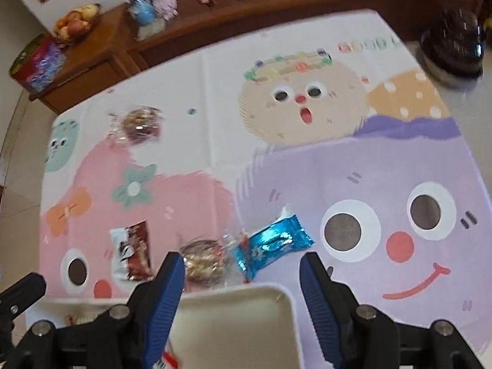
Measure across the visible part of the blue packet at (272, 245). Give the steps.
True size ≈ 7.7 cm
Edge pixels: (237, 265), (302, 228)
Size in pixels = sqrt((302 - 237)^2 + (265 - 228)^2) = 75 px
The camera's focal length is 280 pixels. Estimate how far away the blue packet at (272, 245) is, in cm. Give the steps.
Depth = focal length * true size / size in pixels = 280 * 7.7 / 75 = 28.7 cm
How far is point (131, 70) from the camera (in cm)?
101.5
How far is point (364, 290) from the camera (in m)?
0.247
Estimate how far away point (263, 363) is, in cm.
24.2
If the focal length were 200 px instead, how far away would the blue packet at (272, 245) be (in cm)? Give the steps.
Depth = focal length * true size / size in pixels = 200 * 7.7 / 75 = 20.5 cm
